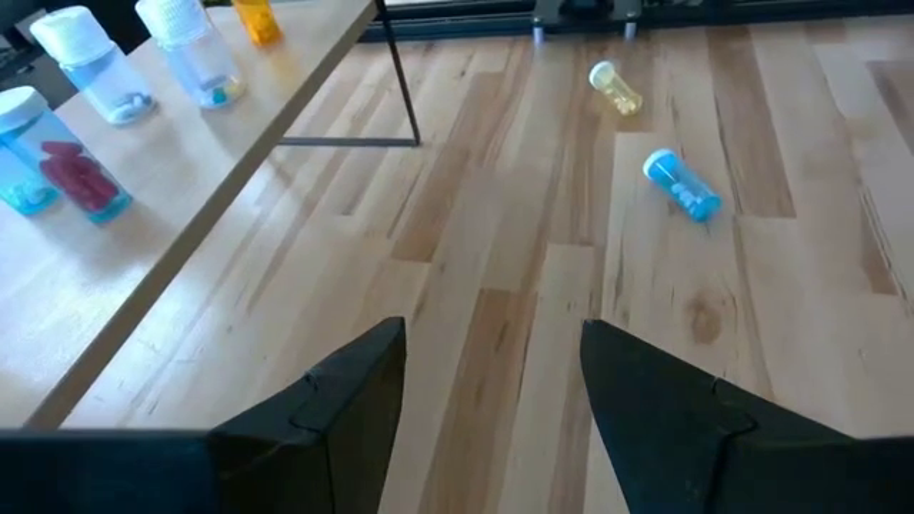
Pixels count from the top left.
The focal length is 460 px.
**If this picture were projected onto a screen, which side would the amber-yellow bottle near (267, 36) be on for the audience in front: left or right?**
Left.

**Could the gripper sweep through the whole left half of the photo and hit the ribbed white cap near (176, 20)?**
Yes.

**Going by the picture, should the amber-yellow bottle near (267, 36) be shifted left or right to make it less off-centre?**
Right.

